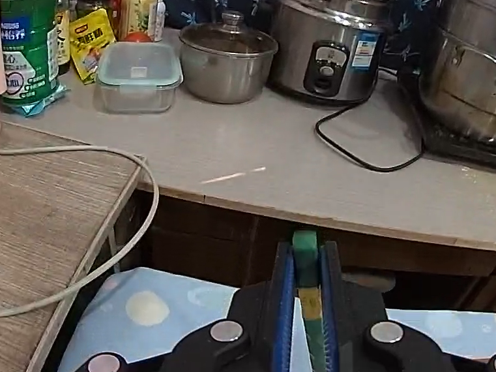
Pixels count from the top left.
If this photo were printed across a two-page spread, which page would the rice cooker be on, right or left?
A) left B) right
B) right

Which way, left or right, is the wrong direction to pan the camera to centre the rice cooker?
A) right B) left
B) left

